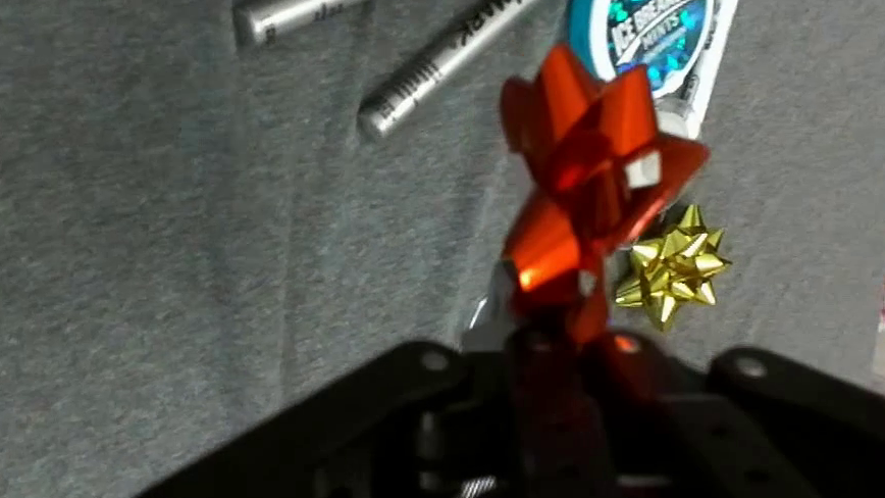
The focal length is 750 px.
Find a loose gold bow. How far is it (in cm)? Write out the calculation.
Position in the image: (673, 266)
Endpoints: (637, 308), (720, 229)
Span in the image = sqrt((720 - 637)^2 + (308 - 229)^2) = 115 px
True span: about 6.6 cm
Distance = focal length * true span / span in the image = 750 * 6.6 / 115 = 43.0 cm
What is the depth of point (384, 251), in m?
0.321
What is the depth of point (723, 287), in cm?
48.9
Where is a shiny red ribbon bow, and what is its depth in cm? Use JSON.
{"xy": [596, 177], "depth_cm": 12.9}
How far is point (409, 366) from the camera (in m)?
0.117
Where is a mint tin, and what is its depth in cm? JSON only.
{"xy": [655, 7], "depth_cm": 34.7}
